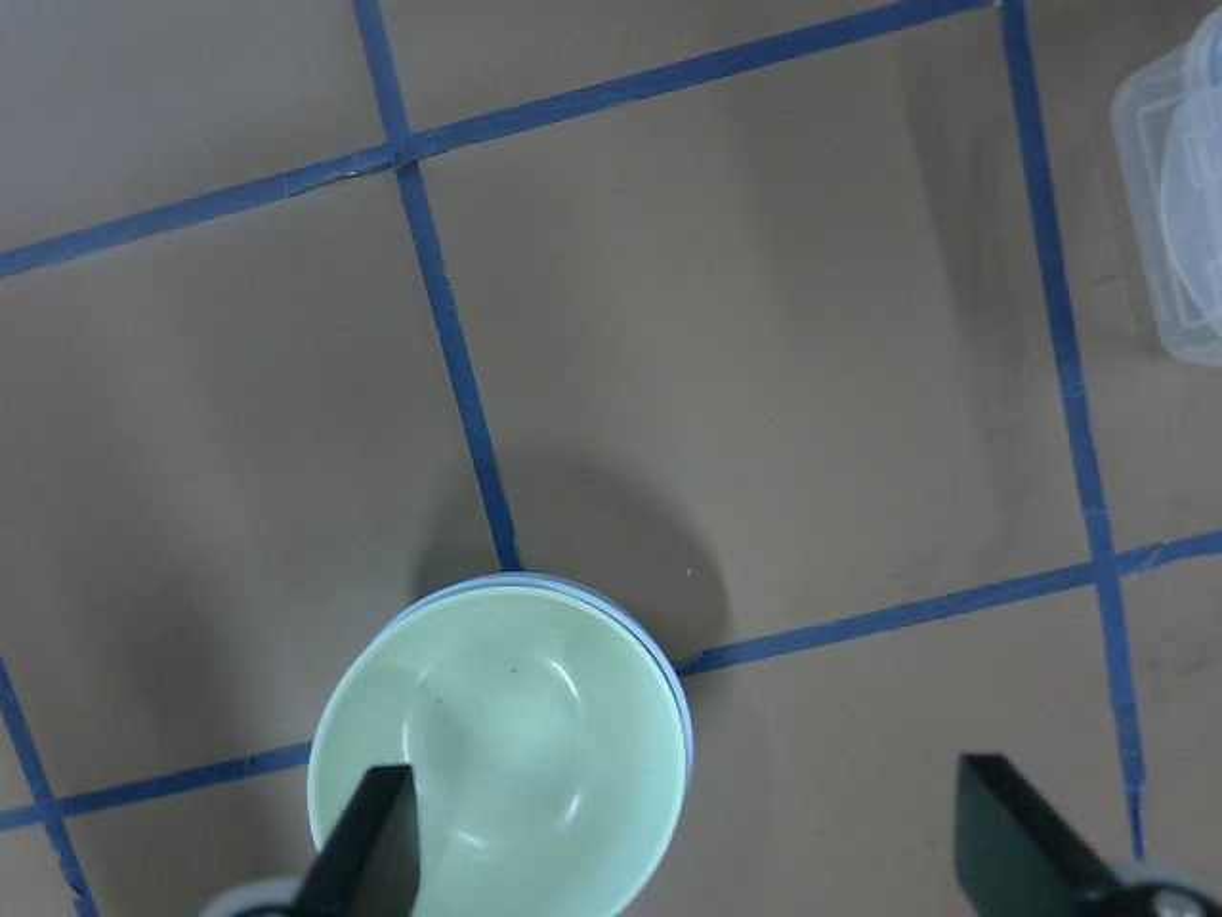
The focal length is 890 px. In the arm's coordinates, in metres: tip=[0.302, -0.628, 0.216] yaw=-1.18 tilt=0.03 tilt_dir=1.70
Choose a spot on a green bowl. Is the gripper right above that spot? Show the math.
Green bowl: at (531, 707)
Going straight down, the gripper lands at: (660, 539)
Error right in the image ~ -0.056 m
Error up in the image ~ -0.071 m
Image right, in the arm's axes = (cos(yaw), sin(yaw)) = (cos(-1.18), sin(-1.18)) = (0.381, -0.925)
Image up, in the arm's axes = (-sin(yaw), cos(yaw)) = (0.925, 0.381)
Move = error right * image right + error up * image up = -0.056 * (0.381, -0.925) + (-0.071) * (0.925, 0.381) = (-0.087, 0.025) m
New position = tip + move = (0.302, -0.628) + (-0.087, 0.025) = (0.215, -0.603) m
Length of the move = sqrt((-0.087)**2 + 0.025**2) = 0.091 m
Lined up (within 0.02 m)? 0.091 >= 0.02, so no
